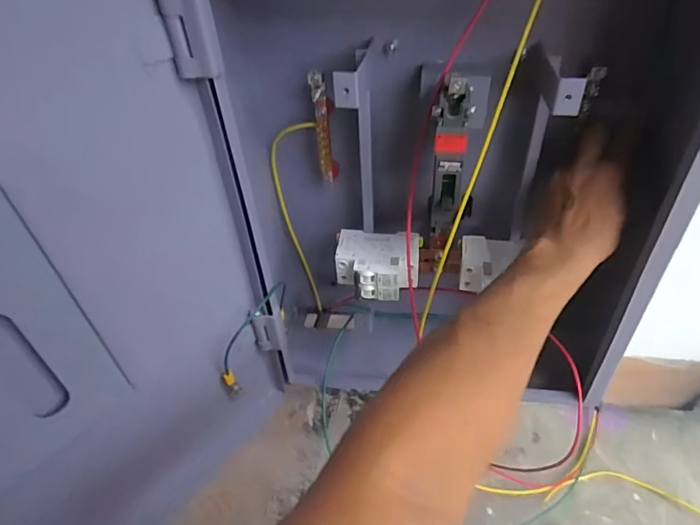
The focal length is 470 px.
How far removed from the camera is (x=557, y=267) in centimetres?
35.3

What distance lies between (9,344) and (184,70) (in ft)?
0.673

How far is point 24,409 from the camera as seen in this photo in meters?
0.329

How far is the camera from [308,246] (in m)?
0.581

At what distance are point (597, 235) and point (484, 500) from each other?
0.435 m

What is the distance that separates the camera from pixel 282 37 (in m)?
0.477

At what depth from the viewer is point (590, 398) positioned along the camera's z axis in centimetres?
47.1

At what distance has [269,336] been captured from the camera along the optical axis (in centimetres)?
48.6

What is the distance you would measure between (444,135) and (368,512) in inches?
10.79

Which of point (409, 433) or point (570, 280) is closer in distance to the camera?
point (409, 433)

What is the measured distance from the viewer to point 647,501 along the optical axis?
615mm

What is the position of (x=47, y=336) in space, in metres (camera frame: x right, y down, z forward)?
(-0.196, 0.048, 0.321)

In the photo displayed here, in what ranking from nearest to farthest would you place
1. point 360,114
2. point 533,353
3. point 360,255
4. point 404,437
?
1. point 404,437
2. point 533,353
3. point 360,114
4. point 360,255

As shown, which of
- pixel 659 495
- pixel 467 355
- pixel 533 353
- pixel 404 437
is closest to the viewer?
pixel 404 437

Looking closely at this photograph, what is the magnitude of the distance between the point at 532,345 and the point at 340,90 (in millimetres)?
238

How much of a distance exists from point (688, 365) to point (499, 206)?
1.342ft

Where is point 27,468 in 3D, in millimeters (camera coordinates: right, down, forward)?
(-224, 144, 344)

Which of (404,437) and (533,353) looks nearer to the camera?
(404,437)

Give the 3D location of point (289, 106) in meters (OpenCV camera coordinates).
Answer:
(-0.065, -0.171, 0.516)

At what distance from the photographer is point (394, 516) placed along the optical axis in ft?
0.752

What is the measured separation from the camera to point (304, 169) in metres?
0.513

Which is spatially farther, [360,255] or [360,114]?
[360,255]

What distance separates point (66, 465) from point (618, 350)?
48.5 centimetres
